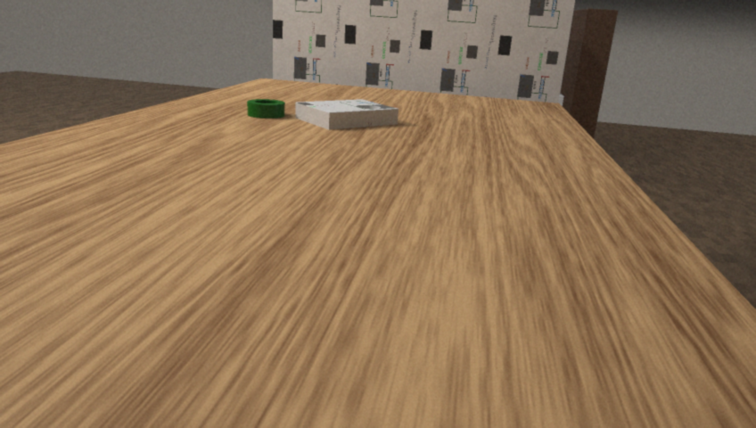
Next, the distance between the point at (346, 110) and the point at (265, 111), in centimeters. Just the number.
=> 11
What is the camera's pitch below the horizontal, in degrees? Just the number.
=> 19
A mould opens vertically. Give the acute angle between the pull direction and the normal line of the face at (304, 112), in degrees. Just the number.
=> 90
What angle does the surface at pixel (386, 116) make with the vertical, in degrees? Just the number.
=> 0
